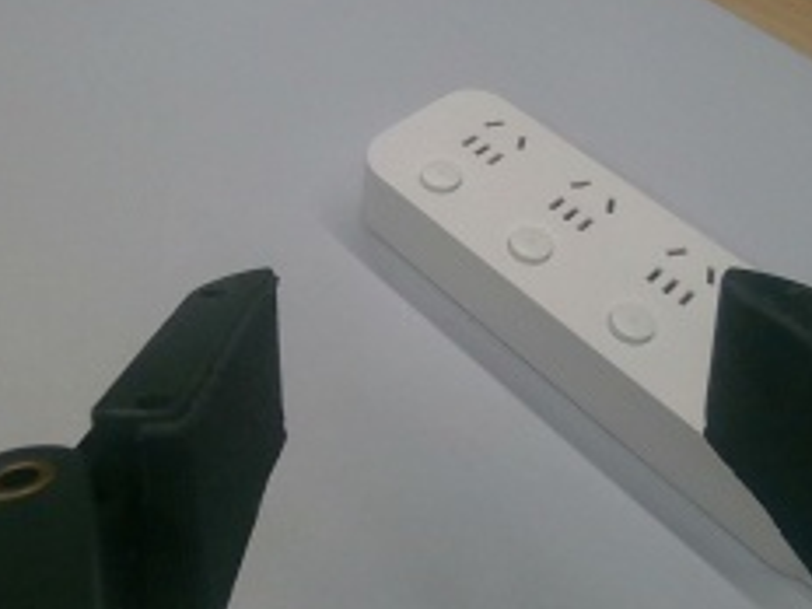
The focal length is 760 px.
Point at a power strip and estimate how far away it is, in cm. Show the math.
Position in the image: (579, 271)
Edges: (565, 390), (699, 233)
Size in the image = sqrt((699 - 565)^2 + (390 - 233)^2) = 206 px
Physical size: about 7.2 cm
Distance = focal length * physical size / size in the image = 760 * 7.2 / 206 = 26.6 cm
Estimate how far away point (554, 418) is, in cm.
24.8
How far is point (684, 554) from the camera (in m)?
0.224
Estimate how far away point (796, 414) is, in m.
0.084
